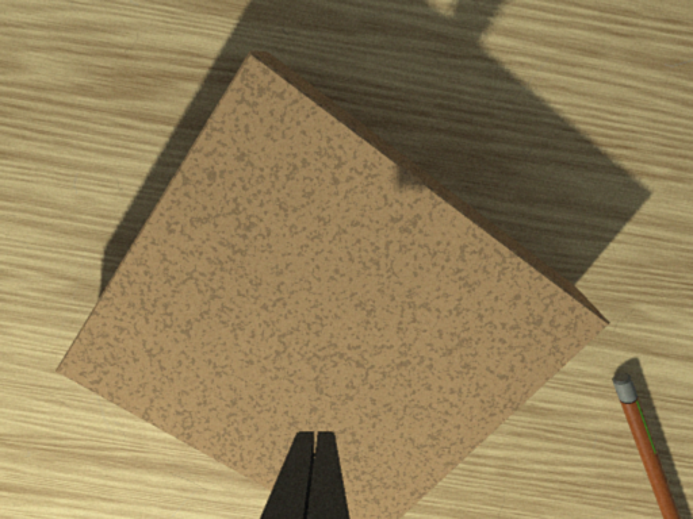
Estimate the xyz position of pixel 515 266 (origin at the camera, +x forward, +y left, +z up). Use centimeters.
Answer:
(16.4, -5.5, -0.2)

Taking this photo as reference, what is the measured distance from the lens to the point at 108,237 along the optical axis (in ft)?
0.649

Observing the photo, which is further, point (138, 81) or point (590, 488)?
point (590, 488)

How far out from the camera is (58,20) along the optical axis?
0.555ft

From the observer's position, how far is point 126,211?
19.4cm

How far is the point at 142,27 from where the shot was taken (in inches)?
6.67

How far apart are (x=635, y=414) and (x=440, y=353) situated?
4.03 inches

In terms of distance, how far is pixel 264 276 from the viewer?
168 millimetres

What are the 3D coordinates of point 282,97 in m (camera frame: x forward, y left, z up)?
(0.147, 0.019, 0.047)

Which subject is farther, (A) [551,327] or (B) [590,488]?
(B) [590,488]

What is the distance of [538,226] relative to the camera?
0.192 metres

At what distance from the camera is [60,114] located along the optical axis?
0.593 feet

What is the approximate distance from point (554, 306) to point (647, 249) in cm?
5.6

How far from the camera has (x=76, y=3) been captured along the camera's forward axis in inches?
6.58

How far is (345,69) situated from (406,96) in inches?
0.91

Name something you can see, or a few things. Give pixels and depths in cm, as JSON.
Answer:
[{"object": "pen", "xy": [646, 445], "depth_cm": 22.0}, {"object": "box", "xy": [324, 303], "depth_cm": 17.1}]

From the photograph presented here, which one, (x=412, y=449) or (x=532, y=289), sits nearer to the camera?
(x=532, y=289)

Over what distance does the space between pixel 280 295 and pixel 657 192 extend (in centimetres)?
14.3
